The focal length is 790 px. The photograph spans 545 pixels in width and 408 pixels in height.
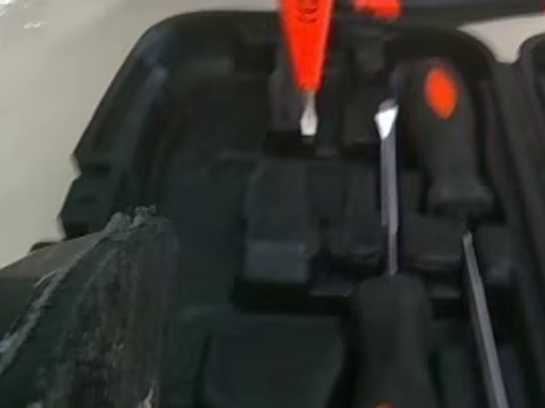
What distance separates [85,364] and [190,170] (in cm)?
20.2

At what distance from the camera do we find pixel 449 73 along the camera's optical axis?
12.12 inches

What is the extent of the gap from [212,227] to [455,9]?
19.7 cm

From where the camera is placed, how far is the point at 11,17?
38.7cm

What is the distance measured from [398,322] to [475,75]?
0.462 ft

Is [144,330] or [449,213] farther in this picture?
[449,213]

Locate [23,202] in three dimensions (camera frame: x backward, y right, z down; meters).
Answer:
(-0.288, -0.084, -0.001)

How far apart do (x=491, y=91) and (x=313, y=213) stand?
0.305 ft

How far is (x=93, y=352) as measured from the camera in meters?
0.076

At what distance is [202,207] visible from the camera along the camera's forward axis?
261 mm

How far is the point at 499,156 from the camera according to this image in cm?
26.7

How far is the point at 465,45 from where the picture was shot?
32.5 centimetres

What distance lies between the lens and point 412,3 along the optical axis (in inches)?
14.75

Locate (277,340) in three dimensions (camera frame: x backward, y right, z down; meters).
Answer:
(-0.217, 0.002, 0.036)

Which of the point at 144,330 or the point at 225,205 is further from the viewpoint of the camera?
the point at 225,205

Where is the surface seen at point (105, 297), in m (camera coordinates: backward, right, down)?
(-0.081, -0.016, 0.009)

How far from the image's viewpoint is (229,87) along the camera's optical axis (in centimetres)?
31.5

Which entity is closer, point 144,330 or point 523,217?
point 144,330

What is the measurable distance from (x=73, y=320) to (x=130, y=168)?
0.191 metres

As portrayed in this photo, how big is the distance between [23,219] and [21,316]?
0.719 ft

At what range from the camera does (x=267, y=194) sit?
0.260m
